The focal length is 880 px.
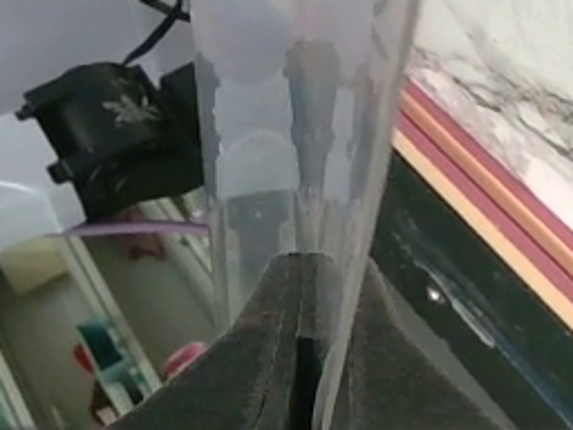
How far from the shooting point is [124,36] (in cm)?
87.1

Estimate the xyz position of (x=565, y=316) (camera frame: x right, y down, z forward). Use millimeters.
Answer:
(112, 41, 347)

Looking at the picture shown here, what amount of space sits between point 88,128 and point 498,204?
25.6 cm

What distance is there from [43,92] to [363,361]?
1.523 feet

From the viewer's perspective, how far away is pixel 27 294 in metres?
2.859

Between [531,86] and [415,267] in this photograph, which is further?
[415,267]

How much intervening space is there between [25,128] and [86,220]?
0.063 meters

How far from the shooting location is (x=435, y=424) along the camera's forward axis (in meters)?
0.077

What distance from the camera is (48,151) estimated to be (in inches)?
20.03

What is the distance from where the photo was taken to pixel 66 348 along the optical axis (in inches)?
105.74

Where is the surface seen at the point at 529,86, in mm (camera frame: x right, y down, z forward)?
(90, -48, 318)

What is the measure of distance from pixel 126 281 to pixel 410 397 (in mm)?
2860

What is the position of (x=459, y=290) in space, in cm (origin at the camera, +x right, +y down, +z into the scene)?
(9.5, 4.0, 47.6)

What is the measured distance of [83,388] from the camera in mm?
2594

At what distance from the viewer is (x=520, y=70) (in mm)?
318

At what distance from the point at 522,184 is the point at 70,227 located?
0.921 ft

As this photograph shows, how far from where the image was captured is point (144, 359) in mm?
2486

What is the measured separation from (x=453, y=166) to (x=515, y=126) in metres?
0.044

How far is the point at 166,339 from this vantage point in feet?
9.011
